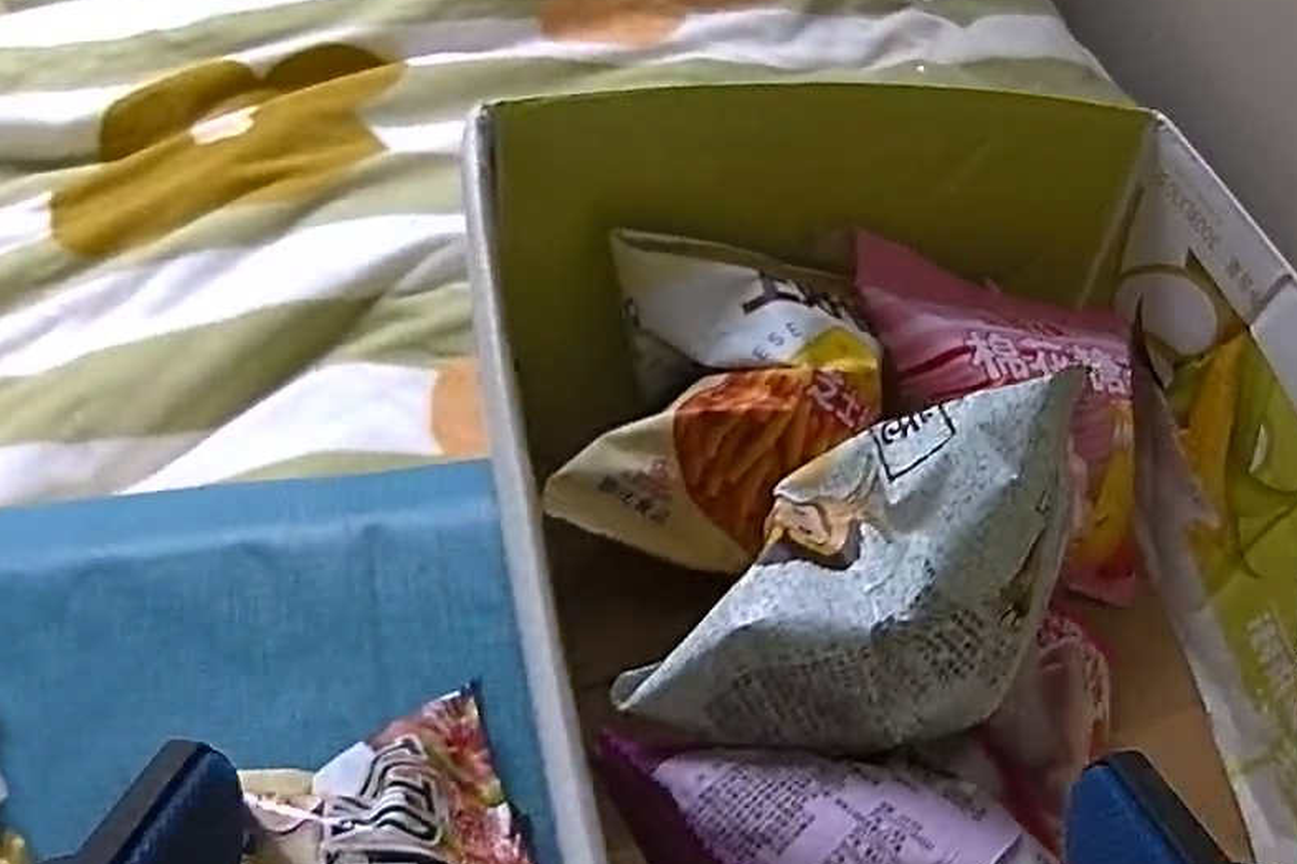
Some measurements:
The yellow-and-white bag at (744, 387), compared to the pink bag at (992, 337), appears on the left side in the image.
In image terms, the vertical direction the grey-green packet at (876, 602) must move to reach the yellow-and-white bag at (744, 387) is up.
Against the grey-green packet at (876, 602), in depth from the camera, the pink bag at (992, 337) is farther.
